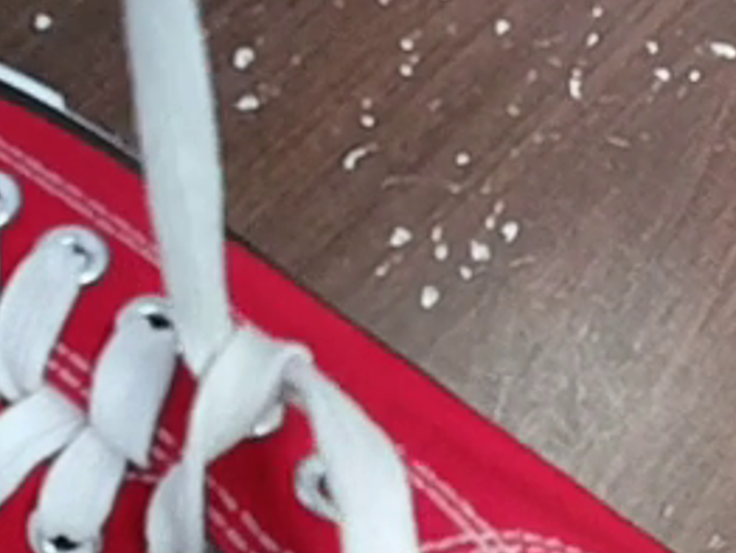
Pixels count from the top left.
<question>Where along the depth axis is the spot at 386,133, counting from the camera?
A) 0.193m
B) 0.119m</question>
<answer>A)</answer>
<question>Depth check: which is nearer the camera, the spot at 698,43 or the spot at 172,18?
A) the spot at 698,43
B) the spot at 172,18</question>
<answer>B)</answer>
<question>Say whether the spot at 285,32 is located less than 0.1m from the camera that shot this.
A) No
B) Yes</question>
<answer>A)</answer>
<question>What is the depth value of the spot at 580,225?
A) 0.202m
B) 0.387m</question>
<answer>A)</answer>
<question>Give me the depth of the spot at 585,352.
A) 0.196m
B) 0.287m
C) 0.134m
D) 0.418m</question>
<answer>A)</answer>
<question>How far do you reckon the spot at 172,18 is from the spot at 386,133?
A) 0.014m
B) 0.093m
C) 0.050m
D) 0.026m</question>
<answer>C)</answer>
